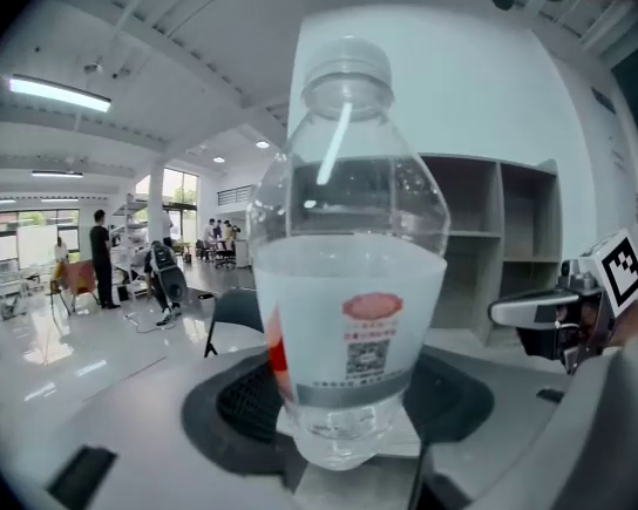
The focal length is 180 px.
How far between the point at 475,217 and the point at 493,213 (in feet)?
0.28

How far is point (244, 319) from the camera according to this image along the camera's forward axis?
2.551 feet

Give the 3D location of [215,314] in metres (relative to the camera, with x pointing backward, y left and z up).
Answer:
(-0.841, 0.545, -0.305)

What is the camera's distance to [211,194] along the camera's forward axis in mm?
5615

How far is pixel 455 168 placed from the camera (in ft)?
1.30

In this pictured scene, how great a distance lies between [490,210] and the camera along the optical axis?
0.36 metres

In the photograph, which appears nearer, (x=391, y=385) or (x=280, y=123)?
(x=391, y=385)

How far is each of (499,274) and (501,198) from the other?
207mm

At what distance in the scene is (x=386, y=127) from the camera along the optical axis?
0.147ft

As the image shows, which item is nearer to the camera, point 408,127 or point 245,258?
point 408,127

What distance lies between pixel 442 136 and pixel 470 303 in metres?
0.58

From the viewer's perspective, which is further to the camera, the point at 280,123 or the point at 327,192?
the point at 280,123

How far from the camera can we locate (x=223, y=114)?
1895 mm

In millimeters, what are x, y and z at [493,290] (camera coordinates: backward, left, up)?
(-349, -479, -96)

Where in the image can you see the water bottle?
(348,303)

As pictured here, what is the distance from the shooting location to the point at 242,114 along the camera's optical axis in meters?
1.84

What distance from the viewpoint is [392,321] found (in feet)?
0.14

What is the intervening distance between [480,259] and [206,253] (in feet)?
18.80
